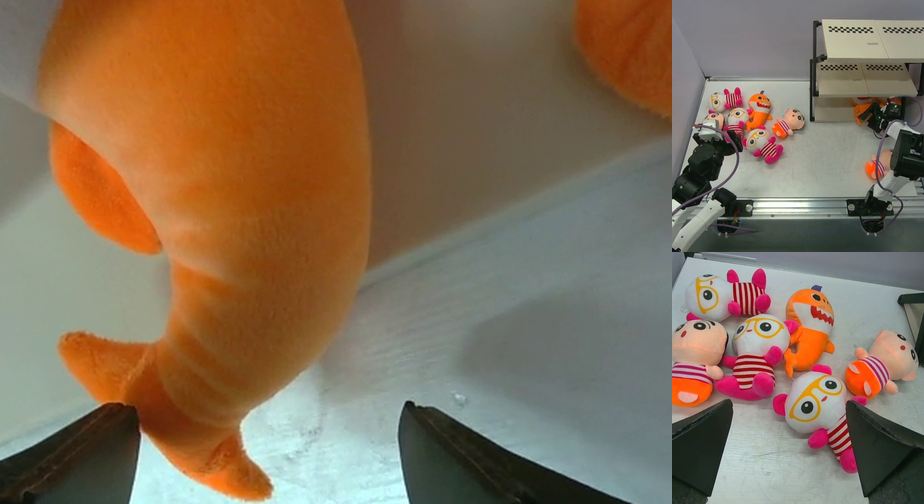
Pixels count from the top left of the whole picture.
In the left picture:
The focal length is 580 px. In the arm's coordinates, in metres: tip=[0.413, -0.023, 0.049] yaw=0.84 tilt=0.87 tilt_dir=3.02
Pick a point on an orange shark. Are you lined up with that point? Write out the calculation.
Orange shark: pixel (228, 205)
Spot straight below the gripper: (257, 408)
Gap right in the image ≈ 0.011 m (as if seen from straight overhead; perspective puts the point's pixel left of the landing spot)
Gap up in the image ≈ 0.050 m
Image right, in the arm's axes = (cos(yaw), sin(yaw)) = (cos(0.84), sin(0.84)) = (0.667, 0.745)
Image up, in the arm's axes = (-sin(yaw), cos(yaw)) = (-0.745, 0.667)
Move = gap right * image right + gap up * image up = 0.011 * (0.667, 0.745) + 0.050 * (-0.745, 0.667) = (-0.030, 0.042) m
New position = tip + move = (0.413, -0.023) + (-0.030, 0.042) = (0.383, 0.019) m
Length of the move = sqrt((-0.030)^2 + 0.042^2) = 0.052 m
Lined up (within 0.02 m)? 0.052 >= 0.02, so no
